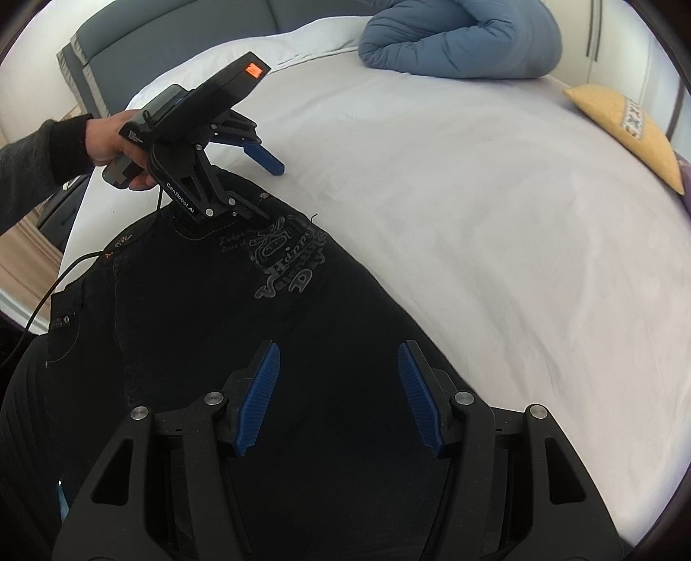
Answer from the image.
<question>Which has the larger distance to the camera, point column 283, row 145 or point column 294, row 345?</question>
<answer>point column 283, row 145</answer>
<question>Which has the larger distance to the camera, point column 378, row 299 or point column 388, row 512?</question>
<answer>point column 378, row 299</answer>
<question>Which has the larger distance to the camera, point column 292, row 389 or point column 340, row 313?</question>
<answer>point column 340, row 313</answer>
